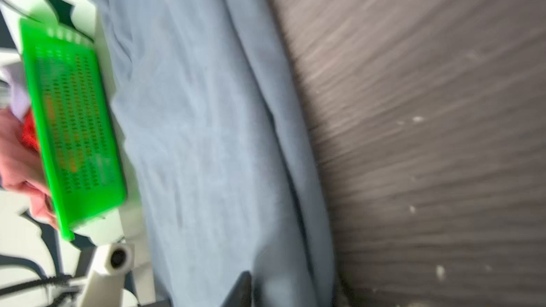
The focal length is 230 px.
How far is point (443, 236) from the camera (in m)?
0.062
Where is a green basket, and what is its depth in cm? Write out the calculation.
Position in the image: (69, 106)
Opposite edges: (50, 24), (94, 217)
Size in pixels = √((94 − 50)² + (217 − 24)²) = 198 px
Actual size ≈ 36.2 cm
Depth = focal length × actual size ÷ size in pixels = 230 × 36.2 ÷ 198 = 42.1 cm
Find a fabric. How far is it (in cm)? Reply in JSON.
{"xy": [264, 237], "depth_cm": 9.2}
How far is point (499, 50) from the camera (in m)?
0.049
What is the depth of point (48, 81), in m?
0.391
